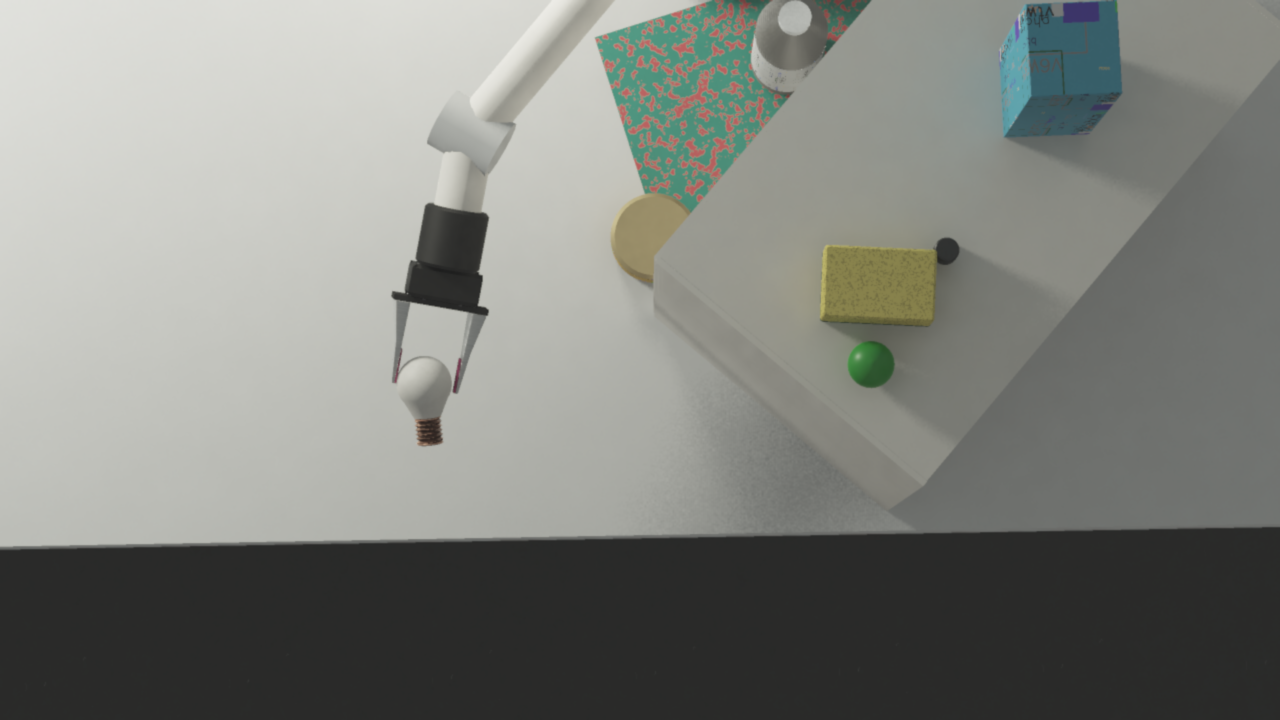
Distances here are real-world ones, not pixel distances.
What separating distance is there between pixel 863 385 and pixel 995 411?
484 mm

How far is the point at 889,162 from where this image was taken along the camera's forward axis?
281.0 centimetres

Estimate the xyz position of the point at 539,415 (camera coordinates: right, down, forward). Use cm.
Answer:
(-9.8, 5.4, 322.5)

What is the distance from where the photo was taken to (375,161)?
3.249m

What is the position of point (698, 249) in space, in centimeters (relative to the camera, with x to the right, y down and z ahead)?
(5.0, -9.4, 280.3)

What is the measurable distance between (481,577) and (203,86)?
98.0cm

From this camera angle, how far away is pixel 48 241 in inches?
127.66

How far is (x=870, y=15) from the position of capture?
111.11 inches

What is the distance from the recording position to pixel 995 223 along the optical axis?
9.202 ft

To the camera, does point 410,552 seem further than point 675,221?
Yes

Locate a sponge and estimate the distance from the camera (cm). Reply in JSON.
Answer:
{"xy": [878, 285], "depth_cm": 276.0}

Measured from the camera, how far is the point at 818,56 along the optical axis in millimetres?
3112

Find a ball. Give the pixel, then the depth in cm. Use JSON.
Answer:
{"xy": [871, 364], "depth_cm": 275.4}

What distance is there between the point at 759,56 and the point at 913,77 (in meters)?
0.350

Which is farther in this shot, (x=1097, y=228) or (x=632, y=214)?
(x=632, y=214)

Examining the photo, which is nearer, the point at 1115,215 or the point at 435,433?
the point at 1115,215

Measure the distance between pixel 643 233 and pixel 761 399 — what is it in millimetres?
201

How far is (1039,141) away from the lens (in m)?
2.811

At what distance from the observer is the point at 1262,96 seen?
3252 mm
